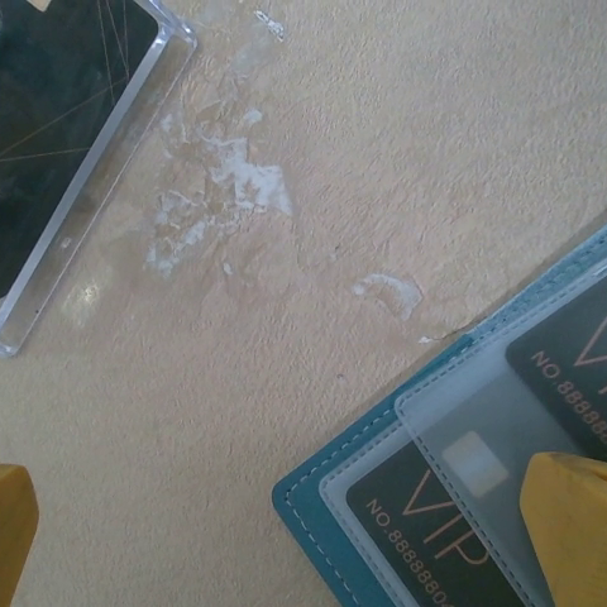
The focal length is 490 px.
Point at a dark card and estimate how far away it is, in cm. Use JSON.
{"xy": [398, 502], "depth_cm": 10.2}
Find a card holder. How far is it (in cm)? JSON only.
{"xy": [380, 460], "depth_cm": 10.6}
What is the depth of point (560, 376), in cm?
9.5
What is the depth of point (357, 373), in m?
0.113
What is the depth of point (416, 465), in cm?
10.2
